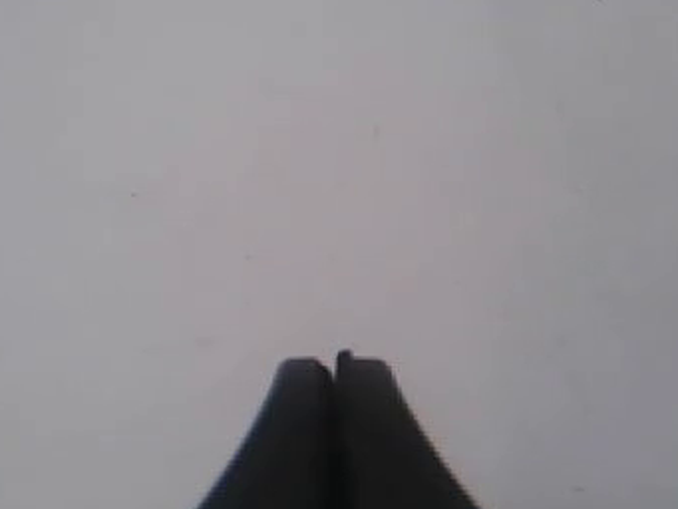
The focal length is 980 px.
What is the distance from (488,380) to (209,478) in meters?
0.076

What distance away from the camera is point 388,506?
8.6 cm

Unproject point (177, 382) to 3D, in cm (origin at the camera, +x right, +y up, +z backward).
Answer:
(-4.3, -3.4, -26.6)

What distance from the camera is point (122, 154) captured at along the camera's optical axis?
1.084 feet

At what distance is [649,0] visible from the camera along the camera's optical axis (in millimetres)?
384

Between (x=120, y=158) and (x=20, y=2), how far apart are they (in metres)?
0.115

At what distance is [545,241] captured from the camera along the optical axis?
0.297 m

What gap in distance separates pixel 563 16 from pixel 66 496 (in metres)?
0.255

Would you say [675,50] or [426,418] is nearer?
[426,418]

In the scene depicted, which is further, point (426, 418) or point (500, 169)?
point (500, 169)

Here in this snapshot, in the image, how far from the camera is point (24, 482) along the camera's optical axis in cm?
24.6

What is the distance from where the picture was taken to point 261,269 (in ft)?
0.960

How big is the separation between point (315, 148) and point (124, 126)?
0.069 meters

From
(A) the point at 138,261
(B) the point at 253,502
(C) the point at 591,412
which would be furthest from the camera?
(A) the point at 138,261

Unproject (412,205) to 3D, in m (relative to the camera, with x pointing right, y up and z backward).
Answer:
(0.023, 0.015, -0.309)

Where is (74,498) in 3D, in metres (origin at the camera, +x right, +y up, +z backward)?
(-0.064, -0.059, -0.243)

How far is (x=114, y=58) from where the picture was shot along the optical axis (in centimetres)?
36.8

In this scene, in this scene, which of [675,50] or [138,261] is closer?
[138,261]

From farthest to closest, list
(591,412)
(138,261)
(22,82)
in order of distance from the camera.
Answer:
(22,82) → (138,261) → (591,412)

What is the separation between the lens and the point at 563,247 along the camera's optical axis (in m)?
0.296

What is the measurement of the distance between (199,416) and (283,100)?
13.4cm

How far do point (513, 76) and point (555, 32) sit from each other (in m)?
0.034

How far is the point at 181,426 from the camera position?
256 millimetres
